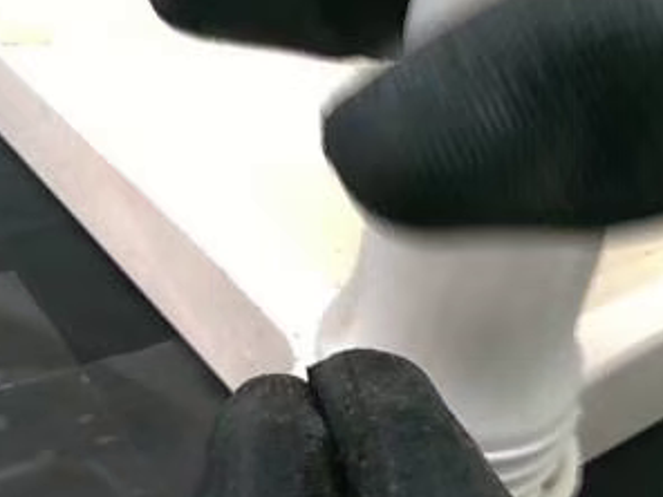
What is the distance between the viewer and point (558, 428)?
0.145m

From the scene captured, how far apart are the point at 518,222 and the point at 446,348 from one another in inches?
2.10

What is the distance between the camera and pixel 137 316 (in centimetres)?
26.4

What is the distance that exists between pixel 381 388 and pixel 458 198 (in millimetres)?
19

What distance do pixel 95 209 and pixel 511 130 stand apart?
217 mm

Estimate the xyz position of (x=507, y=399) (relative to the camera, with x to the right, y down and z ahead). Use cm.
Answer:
(2.7, 2.3, 13.9)

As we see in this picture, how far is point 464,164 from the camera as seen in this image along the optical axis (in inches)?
3.16

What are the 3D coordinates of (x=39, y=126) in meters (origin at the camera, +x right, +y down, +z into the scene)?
(-0.096, -0.040, 0.294)

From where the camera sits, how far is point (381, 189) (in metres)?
0.082

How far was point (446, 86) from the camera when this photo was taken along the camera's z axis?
0.266 feet

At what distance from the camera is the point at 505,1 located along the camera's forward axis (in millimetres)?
83

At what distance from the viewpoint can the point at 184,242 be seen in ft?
0.783

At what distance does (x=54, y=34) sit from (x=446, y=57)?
0.310 m

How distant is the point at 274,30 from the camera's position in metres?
0.141

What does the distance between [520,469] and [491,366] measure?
20 millimetres

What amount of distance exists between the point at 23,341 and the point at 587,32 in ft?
0.672

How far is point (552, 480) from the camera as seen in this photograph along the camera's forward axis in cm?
15.0

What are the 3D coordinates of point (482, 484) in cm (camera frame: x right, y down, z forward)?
(1.2, 1.8, 7.0)
